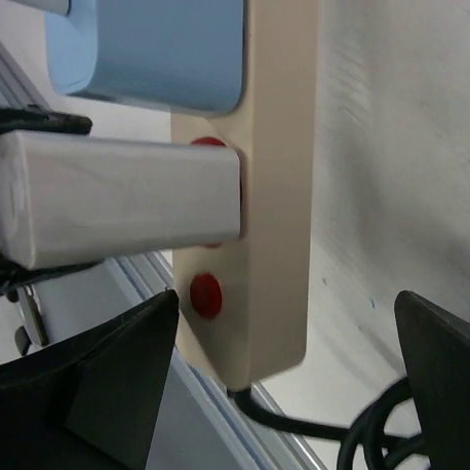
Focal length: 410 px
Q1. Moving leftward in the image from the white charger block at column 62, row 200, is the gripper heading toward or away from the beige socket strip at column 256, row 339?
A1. Away from.

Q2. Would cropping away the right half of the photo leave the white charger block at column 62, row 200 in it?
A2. Yes.

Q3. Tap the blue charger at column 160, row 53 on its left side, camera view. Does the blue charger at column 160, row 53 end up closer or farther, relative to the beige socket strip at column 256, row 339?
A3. Closer.

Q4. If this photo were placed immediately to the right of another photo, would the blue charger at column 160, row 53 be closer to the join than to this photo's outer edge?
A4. Yes.

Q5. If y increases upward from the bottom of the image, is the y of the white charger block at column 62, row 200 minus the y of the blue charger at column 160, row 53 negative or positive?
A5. Negative.

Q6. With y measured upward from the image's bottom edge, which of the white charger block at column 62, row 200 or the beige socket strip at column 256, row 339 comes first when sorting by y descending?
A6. The white charger block.

